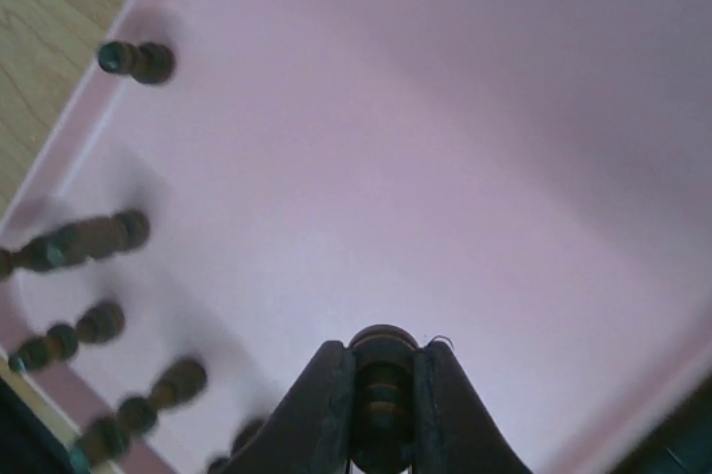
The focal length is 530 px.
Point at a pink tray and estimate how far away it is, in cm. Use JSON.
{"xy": [483, 105], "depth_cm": 17.3}
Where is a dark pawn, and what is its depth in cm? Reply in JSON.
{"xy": [148, 61], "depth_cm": 18.7}
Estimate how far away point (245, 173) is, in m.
0.20
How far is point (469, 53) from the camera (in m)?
0.17
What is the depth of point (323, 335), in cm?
19.2
